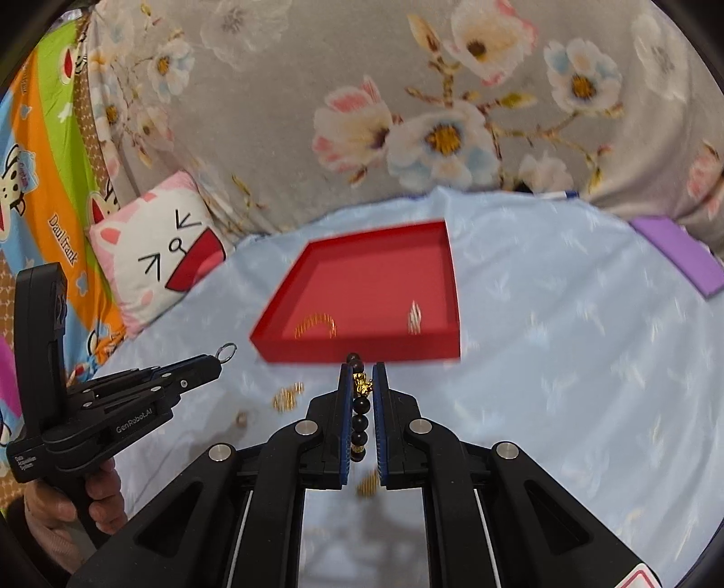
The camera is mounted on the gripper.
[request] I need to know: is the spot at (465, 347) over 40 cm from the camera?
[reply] no
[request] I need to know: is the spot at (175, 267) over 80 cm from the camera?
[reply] no
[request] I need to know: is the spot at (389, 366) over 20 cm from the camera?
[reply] yes
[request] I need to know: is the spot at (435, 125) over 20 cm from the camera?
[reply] yes
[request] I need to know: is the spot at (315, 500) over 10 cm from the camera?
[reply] yes
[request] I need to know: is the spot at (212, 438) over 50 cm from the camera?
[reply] no
